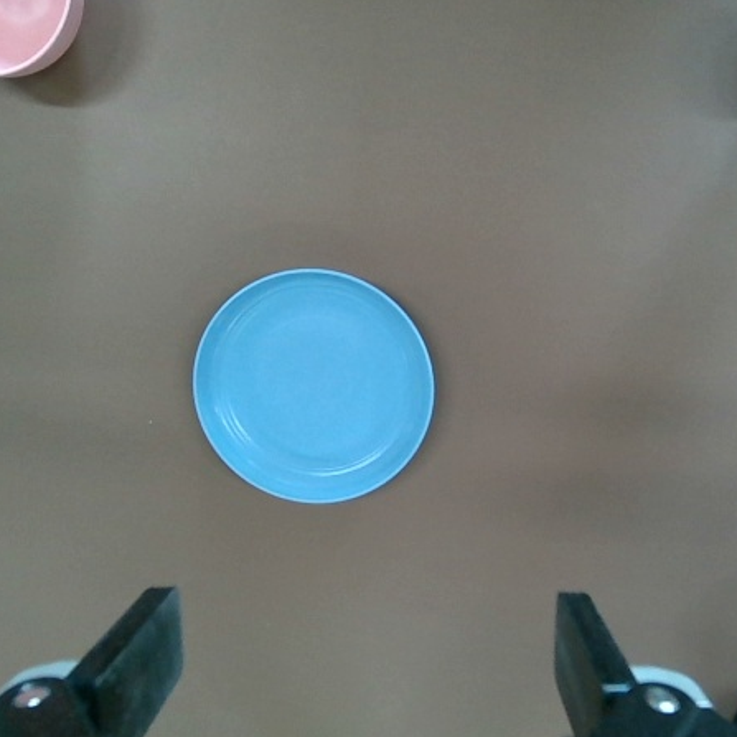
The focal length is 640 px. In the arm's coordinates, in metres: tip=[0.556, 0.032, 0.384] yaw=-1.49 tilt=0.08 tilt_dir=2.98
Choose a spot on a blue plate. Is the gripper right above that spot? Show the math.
Blue plate: at (310, 376)
Spot straight below the gripper: (406, 361)
Gap right in the image ≈ -0.082 m
Gap up in the image ≈ -0.013 m
Image right, in the arm's axes = (cos(yaw), sin(yaw)) = (cos(-1.49), sin(-1.49)) = (0.081, -0.997)
Image up, in the arm's axes = (-sin(yaw), cos(yaw)) = (0.997, 0.081)
Move = gap right · image right + gap up · image up = -0.082 · (0.081, -0.997) + (-0.013) · (0.997, 0.081) = (-0.020, 0.081) m
New position = tip + move = (0.556, 0.032) + (-0.020, 0.081) = (0.536, 0.113) m
Distance to move = √((-0.020)² + 0.081²) = 0.083 m
Lined up (within 0.02 m)? 0.083 ≥ 0.02, so no
